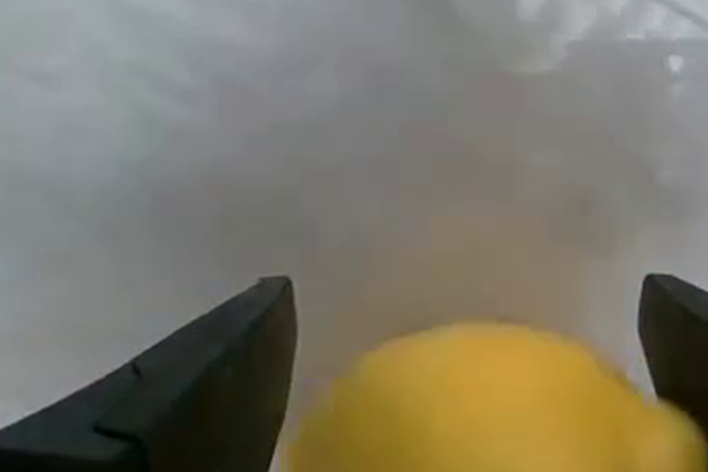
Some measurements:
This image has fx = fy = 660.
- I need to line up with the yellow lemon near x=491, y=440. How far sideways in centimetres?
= right: 0.1
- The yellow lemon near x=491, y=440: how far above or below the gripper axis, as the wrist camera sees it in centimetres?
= down: 0.7
